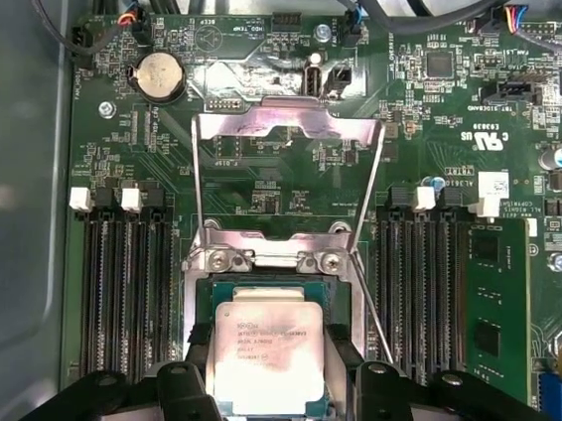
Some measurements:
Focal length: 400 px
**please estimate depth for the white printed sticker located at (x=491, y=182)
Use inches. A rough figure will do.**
Seen from the camera, the white printed sticker located at (x=491, y=182) lies at a depth of 7 in.

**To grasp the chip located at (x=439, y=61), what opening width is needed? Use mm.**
The chip located at (x=439, y=61) is approximately 11 mm in width.

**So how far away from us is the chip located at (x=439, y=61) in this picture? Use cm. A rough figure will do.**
The depth of the chip located at (x=439, y=61) is 17 cm.

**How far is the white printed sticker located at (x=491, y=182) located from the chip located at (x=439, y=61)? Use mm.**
The distance of the white printed sticker located at (x=491, y=182) from the chip located at (x=439, y=61) is about 58 mm.

